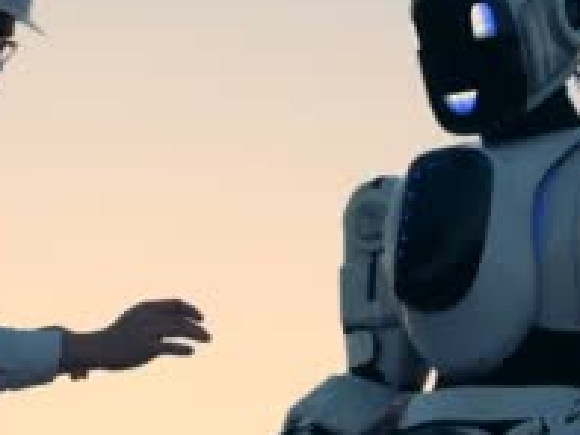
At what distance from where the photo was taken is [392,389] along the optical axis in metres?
7.71

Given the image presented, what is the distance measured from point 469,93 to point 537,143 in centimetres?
30

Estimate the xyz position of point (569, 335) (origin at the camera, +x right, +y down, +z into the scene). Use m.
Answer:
(0.84, 0.36, 7.13)

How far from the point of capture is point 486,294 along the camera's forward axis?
281 inches

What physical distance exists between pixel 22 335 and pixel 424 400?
135 cm

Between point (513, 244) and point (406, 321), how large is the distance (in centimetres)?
49

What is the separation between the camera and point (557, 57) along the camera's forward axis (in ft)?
24.7

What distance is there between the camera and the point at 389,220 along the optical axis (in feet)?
24.8

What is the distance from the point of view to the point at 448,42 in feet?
24.9

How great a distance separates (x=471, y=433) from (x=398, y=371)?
71cm

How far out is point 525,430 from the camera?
692 cm

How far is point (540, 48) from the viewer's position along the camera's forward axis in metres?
7.47

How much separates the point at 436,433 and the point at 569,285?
598mm

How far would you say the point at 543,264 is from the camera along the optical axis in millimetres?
7163

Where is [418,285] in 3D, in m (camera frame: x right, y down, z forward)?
(0.39, 0.21, 7.27)

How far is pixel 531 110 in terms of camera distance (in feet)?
24.6

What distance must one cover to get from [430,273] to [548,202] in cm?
42

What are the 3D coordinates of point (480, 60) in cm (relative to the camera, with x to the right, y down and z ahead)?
(60, -50, 751)
